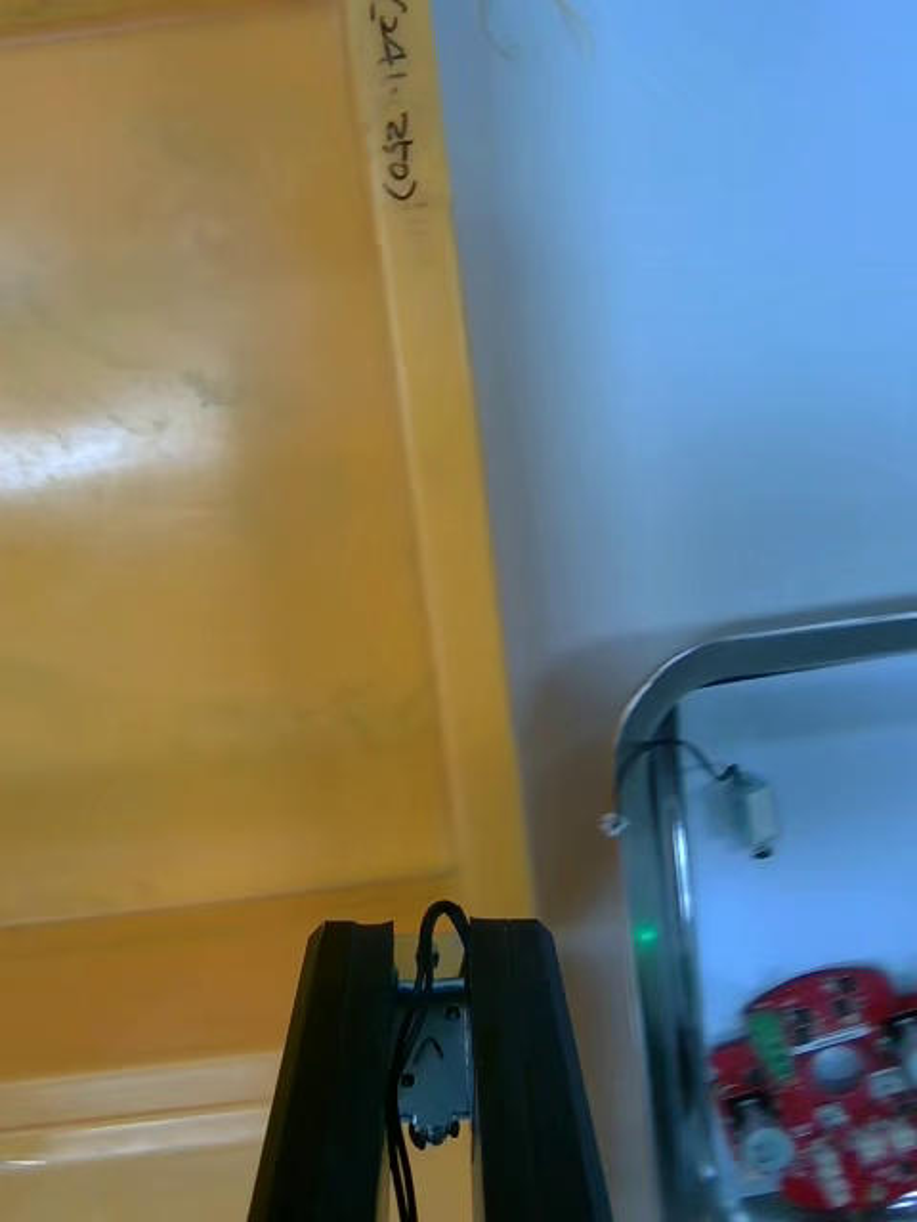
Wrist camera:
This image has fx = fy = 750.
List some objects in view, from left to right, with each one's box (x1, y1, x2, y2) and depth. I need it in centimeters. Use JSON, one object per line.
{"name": "yellow plastic tray", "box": [0, 0, 529, 1222], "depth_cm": 24.5}
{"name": "small white connector", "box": [598, 811, 629, 840], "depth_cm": 21.5}
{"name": "silver metal frame", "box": [615, 613, 917, 1222], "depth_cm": 23.0}
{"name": "red circuit board", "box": [711, 966, 917, 1212], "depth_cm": 26.8}

